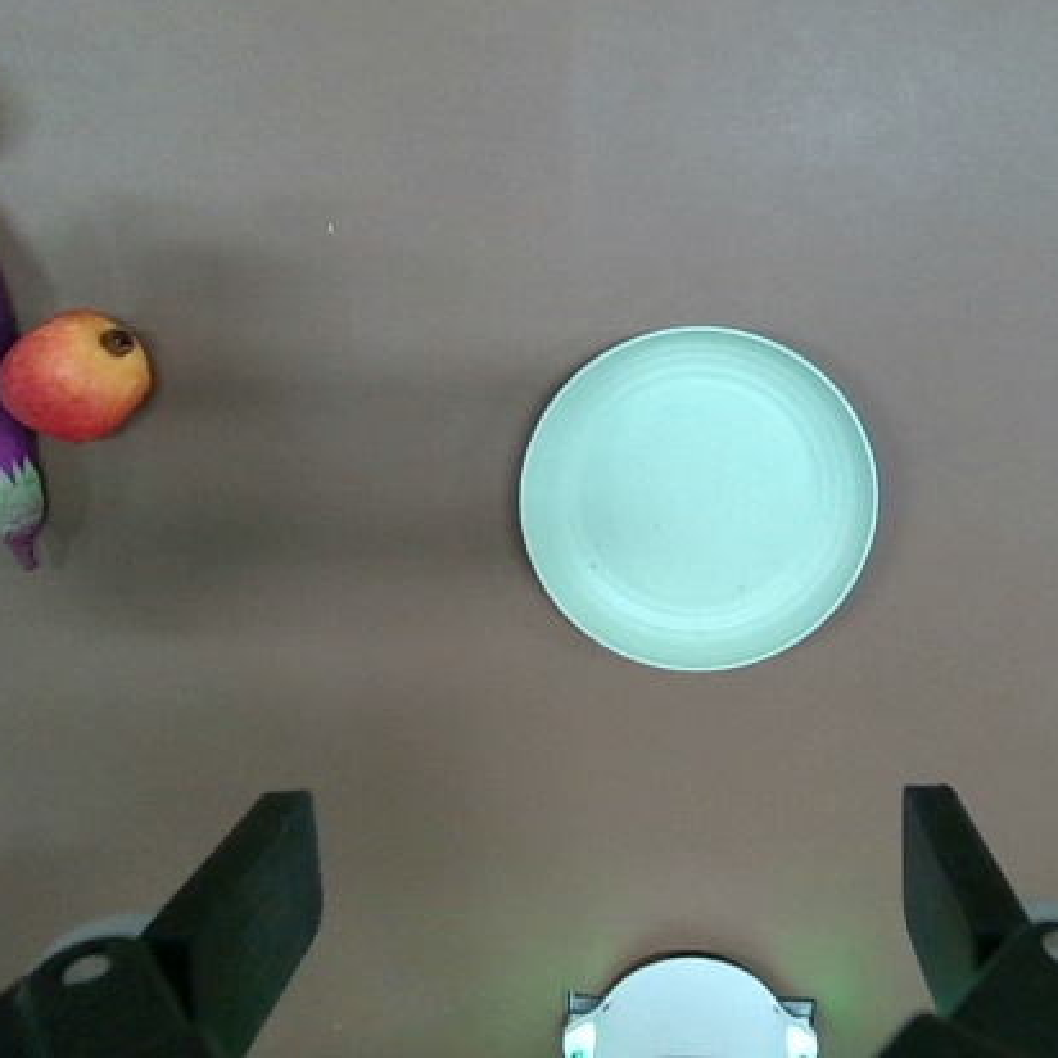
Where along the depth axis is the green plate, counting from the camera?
approximately 64.0 cm
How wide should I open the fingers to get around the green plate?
approximately 22.4 cm
